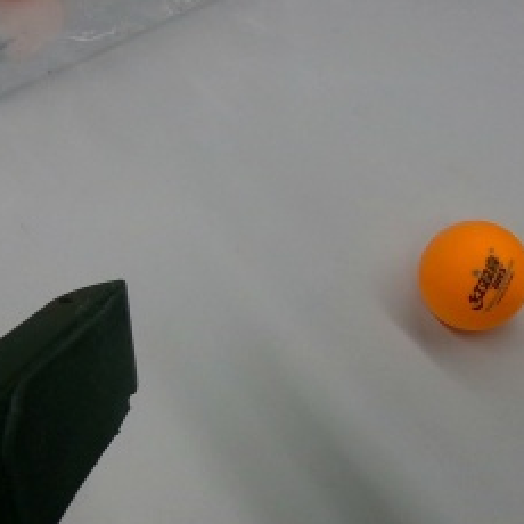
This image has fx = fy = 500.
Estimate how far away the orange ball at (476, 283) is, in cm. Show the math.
True span ≈ 3.7 cm
Edge pixels: (476, 222), (476, 329)
Apparent span = 329 - 222 = 107 px
Depth = focal length · true span / apparent span = 500 · 3.7 / 107 = 17.3 cm
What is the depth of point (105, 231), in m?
0.207
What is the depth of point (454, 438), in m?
0.172
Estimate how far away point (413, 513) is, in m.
0.161
